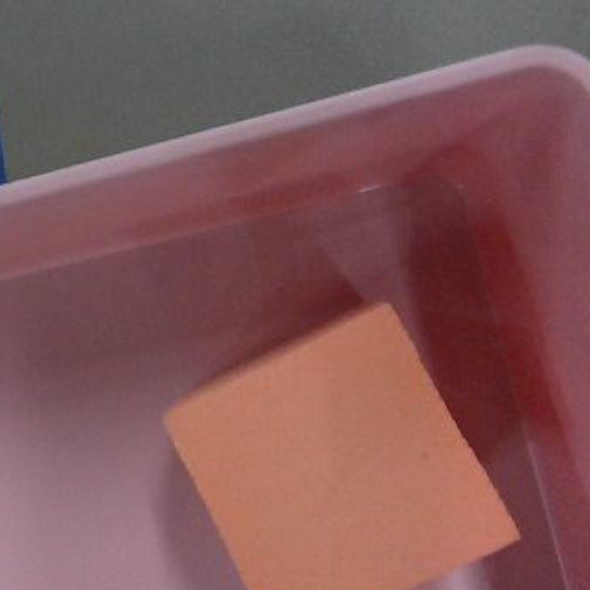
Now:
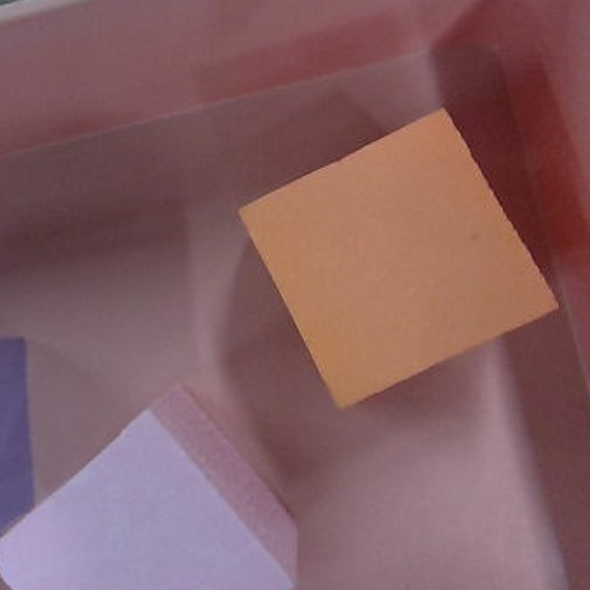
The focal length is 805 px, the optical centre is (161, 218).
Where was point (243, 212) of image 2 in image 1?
[168, 417]
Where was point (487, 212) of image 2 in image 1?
[440, 426]
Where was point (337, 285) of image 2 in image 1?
[273, 506]
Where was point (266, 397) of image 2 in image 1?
[211, 569]
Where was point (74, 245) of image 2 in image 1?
[1, 398]
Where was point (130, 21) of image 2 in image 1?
[27, 219]
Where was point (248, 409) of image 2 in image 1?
[193, 582]
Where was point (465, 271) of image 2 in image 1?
[415, 495]
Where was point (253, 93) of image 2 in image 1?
[192, 231]
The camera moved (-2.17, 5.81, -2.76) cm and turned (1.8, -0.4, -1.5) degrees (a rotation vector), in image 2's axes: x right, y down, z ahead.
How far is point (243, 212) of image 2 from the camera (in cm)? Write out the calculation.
Match in image 1: (168, 417)
Lens distortion: small
Corrected for the turn = (168, 417) rotated by (-1.8, 0.4, 1.5) degrees = (168, 444)
Parallax in y = 444 - 212 = 232 px
Pixels from centre = 444 - 218 = 226 px
Depth = (focal length * move down - pixels from centre * move ahead) / parallax = (805 * 5.81 - 226 * (-2.76)) / 232 = (4677.05 - (-623.76)) / 232 = 5300.81 / 232 = 22.8 cm
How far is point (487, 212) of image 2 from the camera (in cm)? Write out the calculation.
Match in image 1: (440, 426)
Lens distortion: small
Corrected for the turn = (440, 426) rotated by (-1.8, 0.4, 1.5) degrees = (443, 461)
Parallax in y = 461 - 212 = 249 px
Pixels from centre = 461 - 218 = 243 px
Depth = (focal length * move down - pixels from centre * move ahead) / parallax = (805 * 5.81 - 243 * (-2.76)) / 249 = (4677.05 - (-670.68)) / 249 = 5347.73 / 249 = 21.5 cm
